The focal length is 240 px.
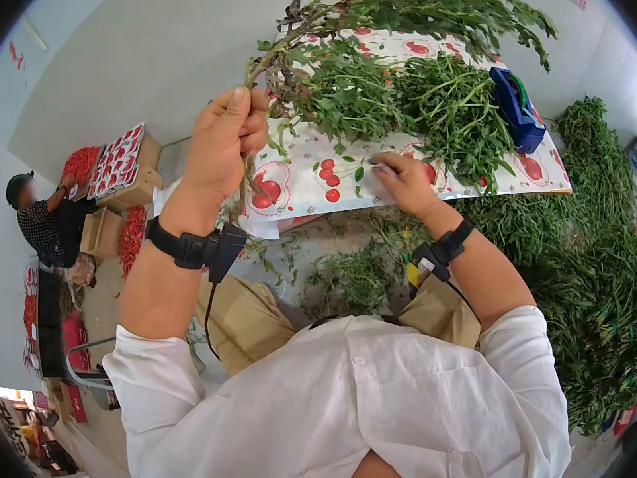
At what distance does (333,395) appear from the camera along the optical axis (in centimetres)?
19.3

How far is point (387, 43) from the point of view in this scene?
0.558 m

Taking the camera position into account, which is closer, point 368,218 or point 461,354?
point 461,354

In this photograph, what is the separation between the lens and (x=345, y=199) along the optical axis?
0.429 meters

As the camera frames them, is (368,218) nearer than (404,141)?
No

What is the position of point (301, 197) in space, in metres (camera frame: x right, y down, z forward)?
(-0.032, -0.075, 0.441)

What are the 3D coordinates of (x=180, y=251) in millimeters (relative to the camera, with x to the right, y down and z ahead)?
(-135, 13, 213)

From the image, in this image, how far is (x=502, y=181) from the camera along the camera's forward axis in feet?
1.284

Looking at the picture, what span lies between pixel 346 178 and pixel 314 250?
0.532 m

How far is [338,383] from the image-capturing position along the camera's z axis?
20.5cm

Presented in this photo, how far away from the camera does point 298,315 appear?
0.896 metres

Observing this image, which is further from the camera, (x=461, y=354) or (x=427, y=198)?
(x=427, y=198)

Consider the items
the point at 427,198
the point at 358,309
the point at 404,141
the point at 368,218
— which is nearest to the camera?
the point at 427,198

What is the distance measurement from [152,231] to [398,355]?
0.284m

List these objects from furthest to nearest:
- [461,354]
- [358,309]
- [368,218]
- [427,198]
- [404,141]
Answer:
[368,218], [358,309], [404,141], [427,198], [461,354]

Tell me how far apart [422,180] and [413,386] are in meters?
0.267

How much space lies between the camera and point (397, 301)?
82.9 cm

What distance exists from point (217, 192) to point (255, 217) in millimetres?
237

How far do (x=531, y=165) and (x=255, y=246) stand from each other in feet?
3.213

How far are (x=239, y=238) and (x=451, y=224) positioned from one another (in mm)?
283

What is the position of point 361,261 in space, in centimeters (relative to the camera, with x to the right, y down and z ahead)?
(15.7, 8.4, 88.9)

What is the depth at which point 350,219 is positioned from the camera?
3.122 ft

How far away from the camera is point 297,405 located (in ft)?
0.606
